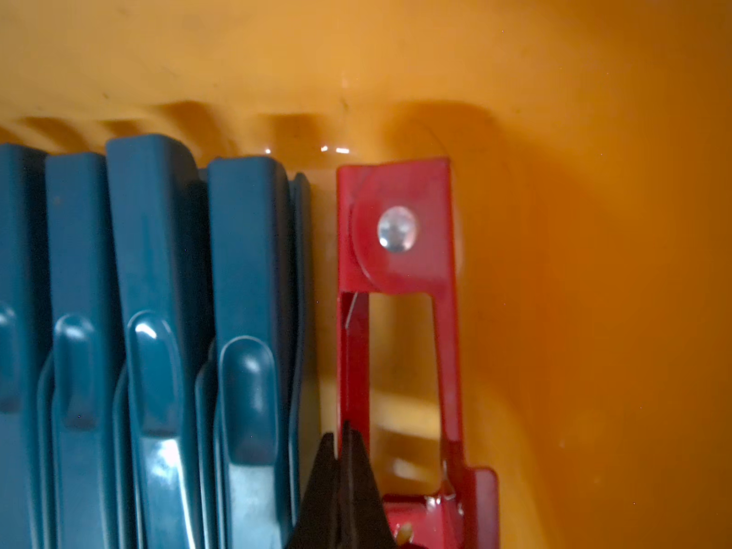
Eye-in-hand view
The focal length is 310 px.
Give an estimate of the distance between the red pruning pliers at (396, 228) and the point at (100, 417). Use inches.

4

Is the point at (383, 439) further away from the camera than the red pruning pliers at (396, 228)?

yes

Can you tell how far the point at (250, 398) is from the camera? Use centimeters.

9

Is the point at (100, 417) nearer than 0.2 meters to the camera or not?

yes

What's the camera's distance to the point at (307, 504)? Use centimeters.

7

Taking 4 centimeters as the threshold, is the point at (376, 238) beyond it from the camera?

yes

